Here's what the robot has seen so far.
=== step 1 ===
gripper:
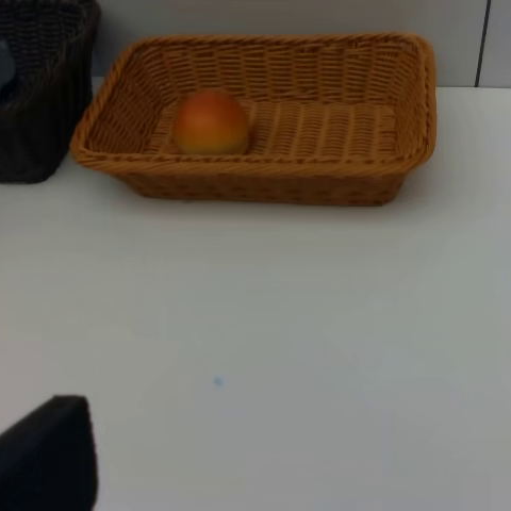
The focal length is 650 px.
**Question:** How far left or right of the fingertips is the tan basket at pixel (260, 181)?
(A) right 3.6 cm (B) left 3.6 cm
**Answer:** B

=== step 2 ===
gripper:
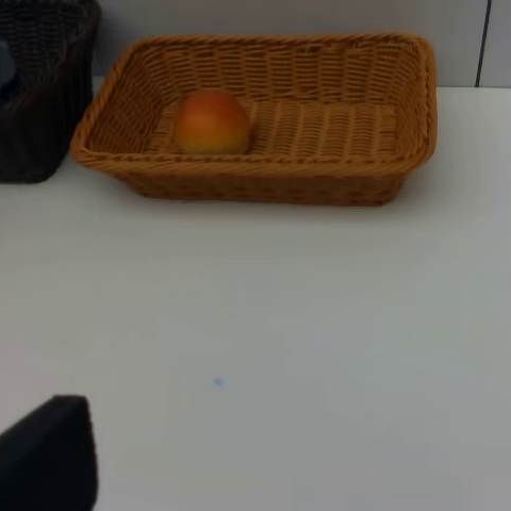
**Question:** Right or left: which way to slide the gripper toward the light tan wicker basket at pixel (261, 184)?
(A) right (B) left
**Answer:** B

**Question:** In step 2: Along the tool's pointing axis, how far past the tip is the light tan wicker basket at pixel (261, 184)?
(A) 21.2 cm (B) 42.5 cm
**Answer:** B

